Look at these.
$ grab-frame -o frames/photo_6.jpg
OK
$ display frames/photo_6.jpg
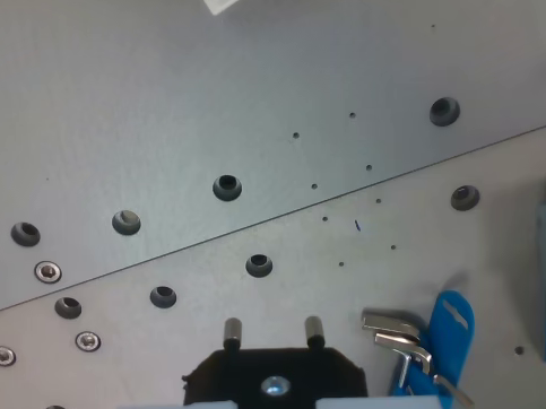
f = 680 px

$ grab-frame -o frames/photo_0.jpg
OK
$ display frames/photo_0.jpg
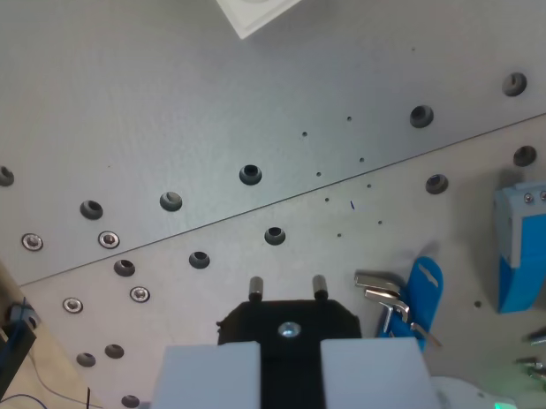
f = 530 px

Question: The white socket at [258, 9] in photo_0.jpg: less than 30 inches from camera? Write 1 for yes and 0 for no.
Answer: 1

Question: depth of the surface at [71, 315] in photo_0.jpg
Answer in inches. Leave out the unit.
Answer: 19.4

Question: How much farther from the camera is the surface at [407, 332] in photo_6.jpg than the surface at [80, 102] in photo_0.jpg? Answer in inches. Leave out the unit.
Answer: 2.7

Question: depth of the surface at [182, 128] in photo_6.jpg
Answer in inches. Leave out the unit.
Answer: 16.5

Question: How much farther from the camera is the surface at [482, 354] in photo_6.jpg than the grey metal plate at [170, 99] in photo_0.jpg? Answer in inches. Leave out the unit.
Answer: 3.7

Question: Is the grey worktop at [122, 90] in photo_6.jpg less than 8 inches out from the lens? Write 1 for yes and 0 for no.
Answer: 0

